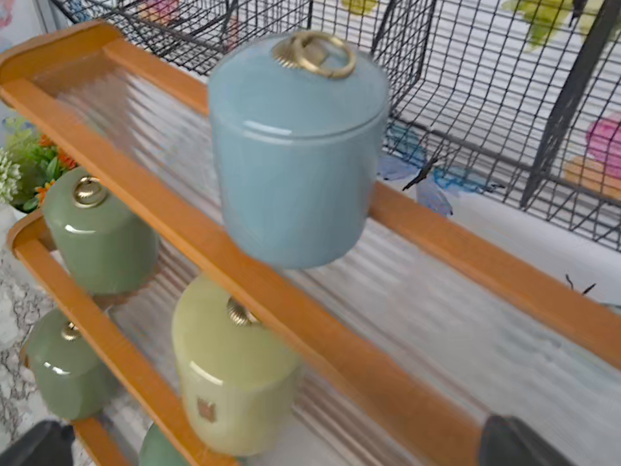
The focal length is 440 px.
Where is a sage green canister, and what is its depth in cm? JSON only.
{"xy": [104, 239], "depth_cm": 31.0}
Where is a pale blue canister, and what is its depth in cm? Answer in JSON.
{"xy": [299, 93], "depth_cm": 16.1}
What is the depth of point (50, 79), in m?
0.323
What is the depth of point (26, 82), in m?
0.316
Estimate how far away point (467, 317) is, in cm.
19.6
